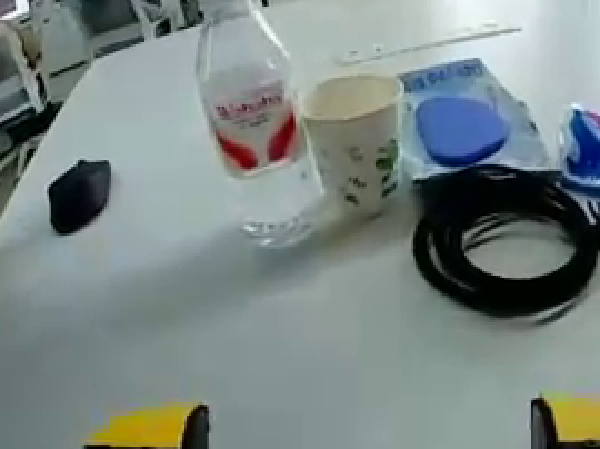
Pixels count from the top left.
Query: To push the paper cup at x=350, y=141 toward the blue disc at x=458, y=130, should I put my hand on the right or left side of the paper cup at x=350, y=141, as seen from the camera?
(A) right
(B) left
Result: B
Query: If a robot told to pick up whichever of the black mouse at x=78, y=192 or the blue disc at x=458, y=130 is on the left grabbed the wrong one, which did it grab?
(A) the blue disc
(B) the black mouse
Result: A
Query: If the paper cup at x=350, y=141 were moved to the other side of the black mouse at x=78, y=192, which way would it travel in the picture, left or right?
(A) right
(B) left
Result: B
